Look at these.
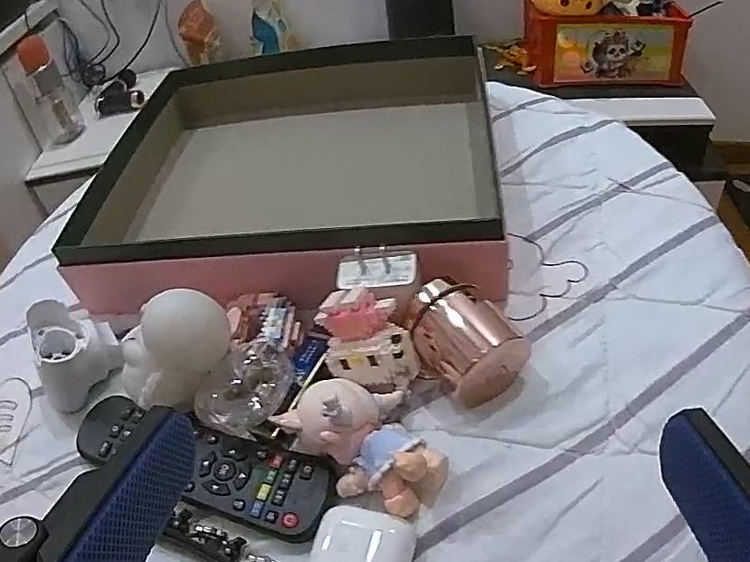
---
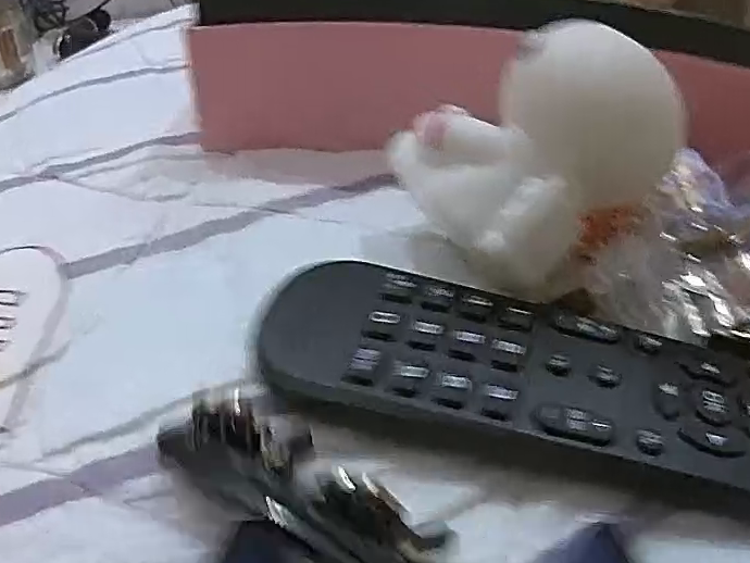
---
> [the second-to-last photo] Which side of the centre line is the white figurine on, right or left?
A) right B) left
B
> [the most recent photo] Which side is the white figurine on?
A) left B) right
B
